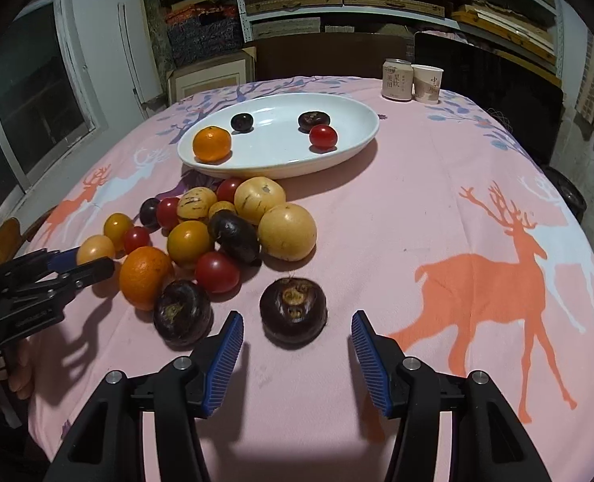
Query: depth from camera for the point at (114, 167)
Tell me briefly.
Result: About 35.1 centimeters from the camera.
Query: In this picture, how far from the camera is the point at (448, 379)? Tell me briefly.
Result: Estimated at 6.7 centimeters.
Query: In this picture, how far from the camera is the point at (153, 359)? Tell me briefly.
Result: Somewhere near 13.3 centimeters.
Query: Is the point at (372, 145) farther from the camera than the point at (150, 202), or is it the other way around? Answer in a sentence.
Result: The more distant is the point at (372, 145).
